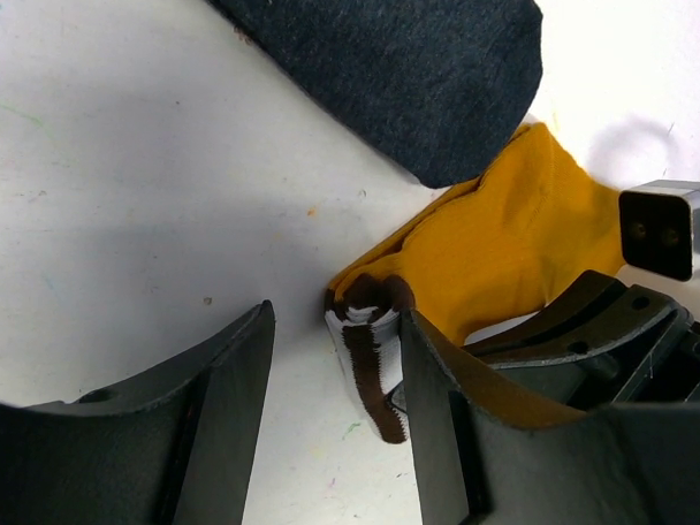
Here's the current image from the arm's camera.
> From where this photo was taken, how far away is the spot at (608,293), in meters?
0.205m
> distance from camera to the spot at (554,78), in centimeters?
20.5cm
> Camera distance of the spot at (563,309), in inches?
8.3in
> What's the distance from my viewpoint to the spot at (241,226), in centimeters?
13.7cm
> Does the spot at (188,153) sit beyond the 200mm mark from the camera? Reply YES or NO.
NO
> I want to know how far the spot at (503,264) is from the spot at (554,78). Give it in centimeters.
8.9cm
